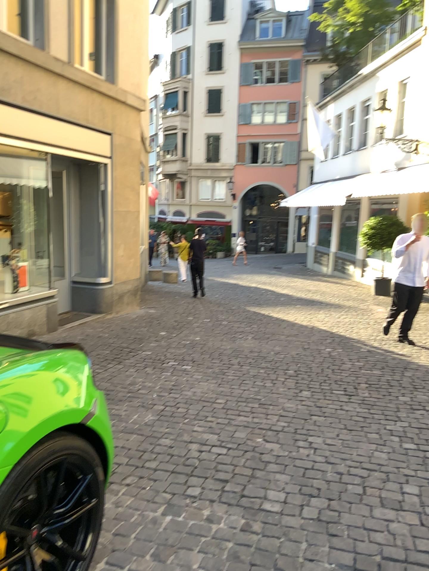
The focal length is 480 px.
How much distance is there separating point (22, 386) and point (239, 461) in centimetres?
182

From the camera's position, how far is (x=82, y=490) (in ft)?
6.24

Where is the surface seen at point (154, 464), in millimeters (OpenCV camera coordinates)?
(-365, 1138, 2930)

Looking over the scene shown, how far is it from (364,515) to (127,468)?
1.35 meters

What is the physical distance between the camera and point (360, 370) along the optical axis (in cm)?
486

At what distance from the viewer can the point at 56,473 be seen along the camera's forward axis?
5.63ft

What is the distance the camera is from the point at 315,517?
7.91 ft

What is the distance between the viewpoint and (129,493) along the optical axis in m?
2.59

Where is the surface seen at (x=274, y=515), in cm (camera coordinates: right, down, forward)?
(31, 120, 242)

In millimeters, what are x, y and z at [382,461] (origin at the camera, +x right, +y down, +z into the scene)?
(1066, 1157, 3016)

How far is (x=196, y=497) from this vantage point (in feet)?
8.41

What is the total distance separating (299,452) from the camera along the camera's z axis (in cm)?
316

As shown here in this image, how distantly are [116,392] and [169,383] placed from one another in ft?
1.66

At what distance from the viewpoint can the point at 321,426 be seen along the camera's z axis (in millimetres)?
3650

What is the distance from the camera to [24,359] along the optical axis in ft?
5.97
